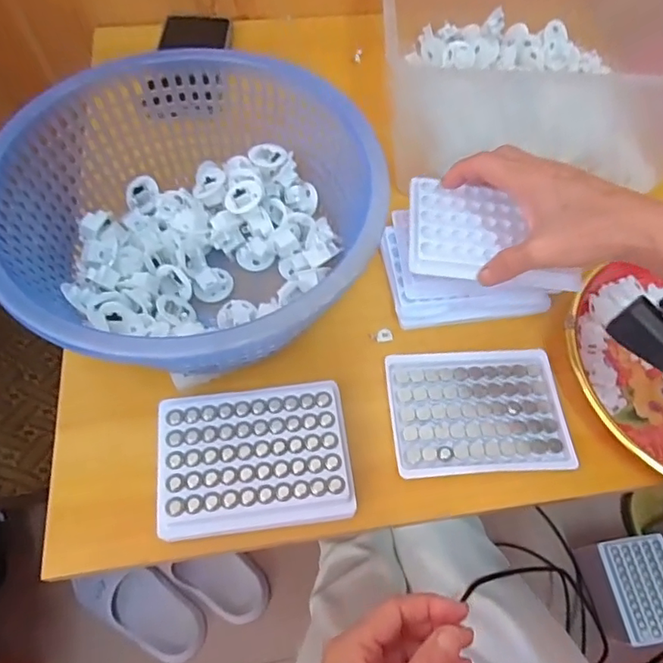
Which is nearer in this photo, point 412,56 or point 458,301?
point 458,301

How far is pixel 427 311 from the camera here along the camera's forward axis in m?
0.43

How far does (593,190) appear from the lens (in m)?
0.32

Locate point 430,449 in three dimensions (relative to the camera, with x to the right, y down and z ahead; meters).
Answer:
(0.071, 0.086, 0.377)

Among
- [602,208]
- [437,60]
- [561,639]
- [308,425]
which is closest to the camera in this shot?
[602,208]

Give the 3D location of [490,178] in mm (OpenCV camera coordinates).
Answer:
(109, -104, 367)

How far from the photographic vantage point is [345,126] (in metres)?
0.41

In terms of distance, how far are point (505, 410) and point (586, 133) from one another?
0.30m

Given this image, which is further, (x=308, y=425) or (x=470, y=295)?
(x=470, y=295)

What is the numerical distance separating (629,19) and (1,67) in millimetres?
752

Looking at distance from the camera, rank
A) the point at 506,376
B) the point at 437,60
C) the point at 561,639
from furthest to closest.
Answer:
the point at 437,60 → the point at 561,639 → the point at 506,376

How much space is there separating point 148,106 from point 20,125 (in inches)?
4.10

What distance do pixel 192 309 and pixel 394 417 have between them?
7.25 inches

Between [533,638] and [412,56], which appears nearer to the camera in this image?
[533,638]

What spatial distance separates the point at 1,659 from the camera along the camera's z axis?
688 millimetres

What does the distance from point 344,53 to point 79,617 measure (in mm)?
860

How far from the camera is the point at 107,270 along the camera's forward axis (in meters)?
0.41

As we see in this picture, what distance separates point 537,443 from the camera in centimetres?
38.5

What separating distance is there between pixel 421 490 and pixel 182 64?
389 mm

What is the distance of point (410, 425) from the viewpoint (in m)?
0.39

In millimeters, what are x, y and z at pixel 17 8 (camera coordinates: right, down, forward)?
(-362, -371, 634)

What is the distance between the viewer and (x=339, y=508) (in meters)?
0.34

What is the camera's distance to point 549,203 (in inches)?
13.05
